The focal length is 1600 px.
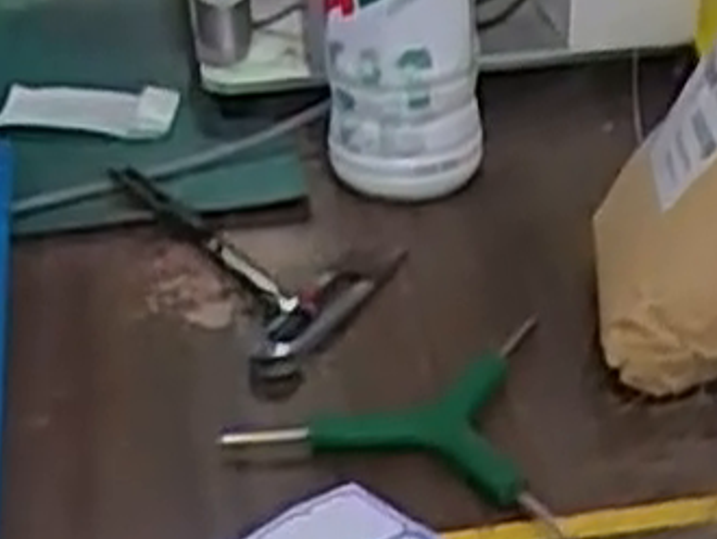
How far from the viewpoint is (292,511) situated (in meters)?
0.508

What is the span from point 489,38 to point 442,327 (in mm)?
244

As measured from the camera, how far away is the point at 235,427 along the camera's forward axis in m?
0.553

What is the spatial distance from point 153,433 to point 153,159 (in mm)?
205

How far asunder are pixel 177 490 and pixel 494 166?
24.9 centimetres

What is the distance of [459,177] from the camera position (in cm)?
69.7

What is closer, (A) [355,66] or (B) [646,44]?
(A) [355,66]

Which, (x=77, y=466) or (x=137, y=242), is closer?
(x=77, y=466)

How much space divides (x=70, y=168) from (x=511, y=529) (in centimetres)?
32.4

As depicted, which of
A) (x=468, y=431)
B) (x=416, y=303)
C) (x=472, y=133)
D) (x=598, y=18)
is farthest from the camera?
(x=598, y=18)

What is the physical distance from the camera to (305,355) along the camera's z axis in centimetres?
58.6

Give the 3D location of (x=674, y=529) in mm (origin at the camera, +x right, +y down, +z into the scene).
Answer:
(96, 79, 489)

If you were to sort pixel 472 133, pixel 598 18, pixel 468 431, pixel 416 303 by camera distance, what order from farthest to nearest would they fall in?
pixel 598 18 → pixel 472 133 → pixel 416 303 → pixel 468 431

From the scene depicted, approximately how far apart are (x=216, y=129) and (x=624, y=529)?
0.350 metres

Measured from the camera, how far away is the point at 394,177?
27.31 inches

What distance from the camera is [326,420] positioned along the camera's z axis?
54.3cm

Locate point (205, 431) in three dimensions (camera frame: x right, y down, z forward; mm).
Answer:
(-53, 56, 555)

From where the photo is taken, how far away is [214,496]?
53.1 centimetres

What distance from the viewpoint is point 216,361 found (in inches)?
23.37

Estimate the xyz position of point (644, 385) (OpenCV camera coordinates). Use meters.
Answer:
(0.097, 0.040, 0.545)

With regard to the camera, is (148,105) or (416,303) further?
(148,105)

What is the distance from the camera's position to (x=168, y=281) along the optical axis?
63.5 cm

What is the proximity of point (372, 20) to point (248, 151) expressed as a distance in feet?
0.343
